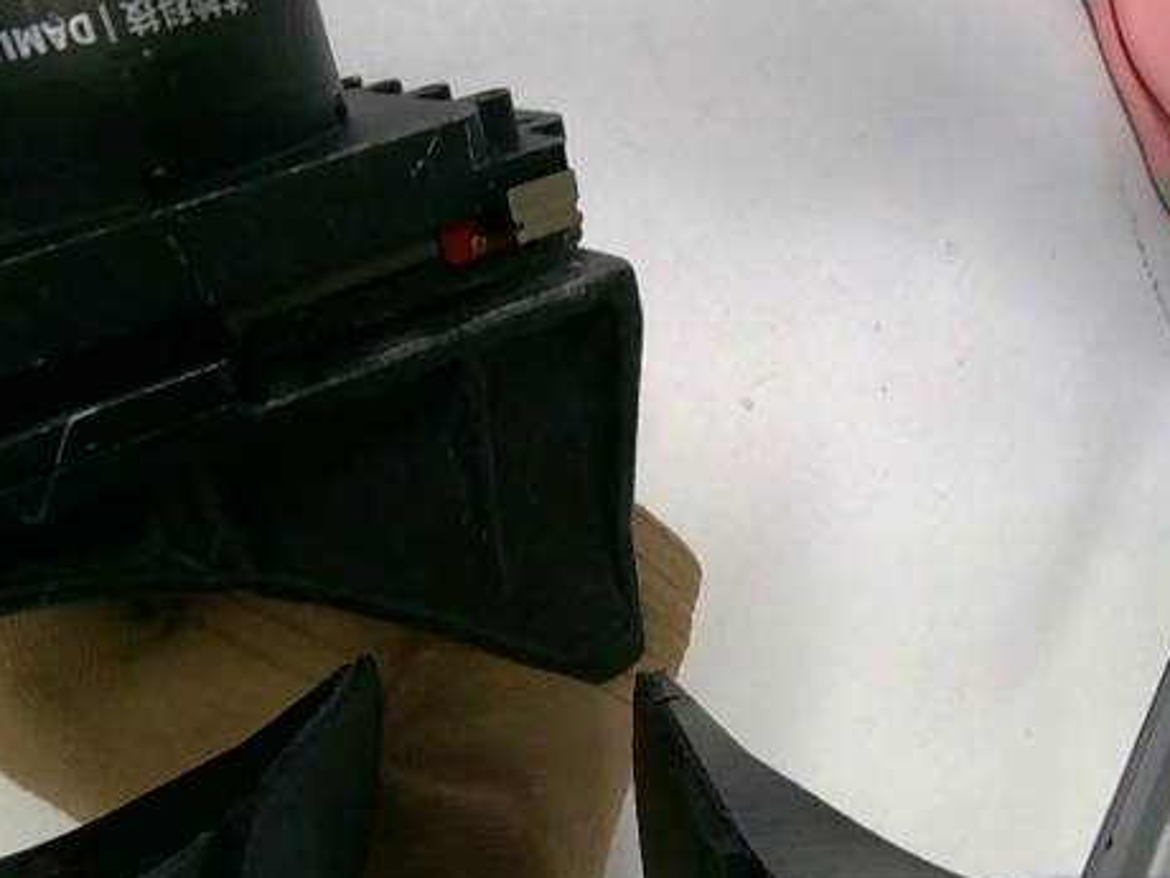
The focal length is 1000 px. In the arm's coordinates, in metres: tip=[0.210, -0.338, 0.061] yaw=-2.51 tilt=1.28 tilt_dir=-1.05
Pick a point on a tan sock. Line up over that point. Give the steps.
Tan sock: pixel (92, 703)
Going straight down, the gripper lands at: (464, 718)
Offset right in the image: about -0.059 m
Offset up in the image: about 0.000 m
Image right, in the arm's axes = (cos(yaw), sin(yaw)) = (cos(-2.51), sin(-2.51)) = (-0.807, -0.590)
Image up, in the arm's axes = (-sin(yaw), cos(yaw)) = (0.590, -0.807)
Move = offset right * image right + offset up * image up = -0.059 * (-0.807, -0.590) + 0.000 * (0.590, -0.807) = (0.048, 0.035) m
Target = tip + move = (0.210, -0.338) + (0.048, 0.035) = (0.258, -0.303) m
Length of the move = sqrt(0.048^2 + 0.035^2) = 0.059 m
Lined up before the move (within 0.02 m)? 0.059 >= 0.02, so no
